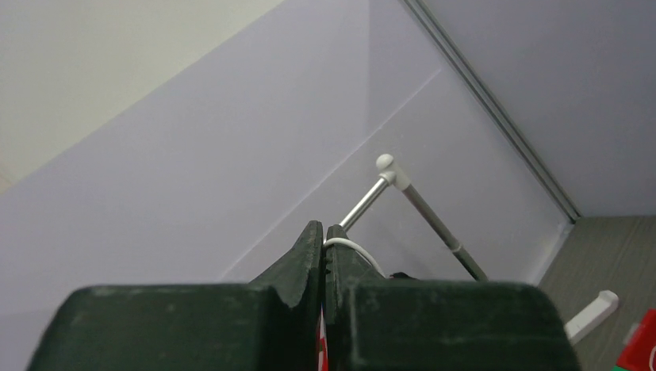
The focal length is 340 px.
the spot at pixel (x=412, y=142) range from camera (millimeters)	840
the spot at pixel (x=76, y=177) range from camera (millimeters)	596
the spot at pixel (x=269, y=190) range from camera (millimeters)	708
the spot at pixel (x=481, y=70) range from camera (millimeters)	891
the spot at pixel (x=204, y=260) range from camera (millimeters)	649
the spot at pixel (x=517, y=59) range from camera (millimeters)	800
